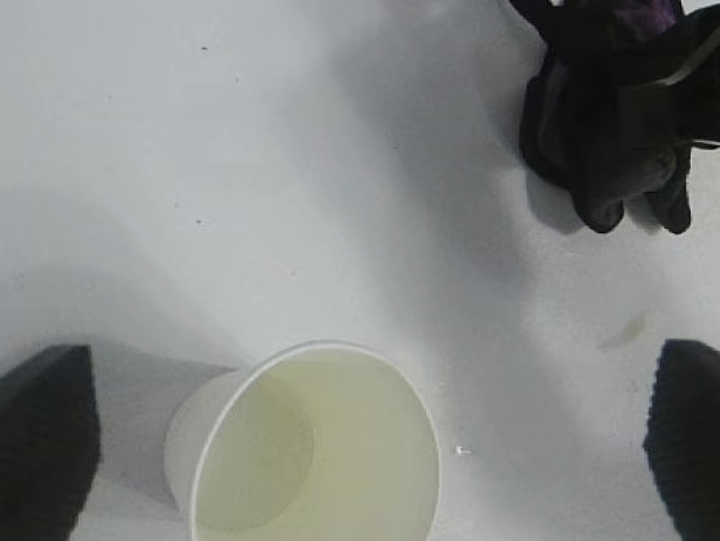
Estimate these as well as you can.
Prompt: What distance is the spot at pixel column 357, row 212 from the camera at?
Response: 30.8 cm

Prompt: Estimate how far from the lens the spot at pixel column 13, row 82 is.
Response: 25.9 cm

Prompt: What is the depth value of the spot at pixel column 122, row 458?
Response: 26.6 cm

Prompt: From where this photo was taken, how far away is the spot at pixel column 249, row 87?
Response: 29.3 cm

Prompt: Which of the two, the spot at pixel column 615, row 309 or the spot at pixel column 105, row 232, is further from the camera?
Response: the spot at pixel column 615, row 309

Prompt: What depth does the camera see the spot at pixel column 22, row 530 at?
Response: 10.4 cm

